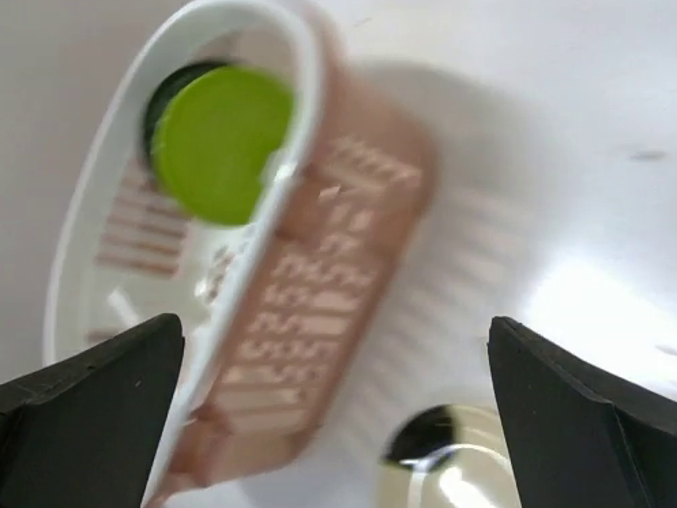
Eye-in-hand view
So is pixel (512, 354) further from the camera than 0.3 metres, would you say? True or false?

false

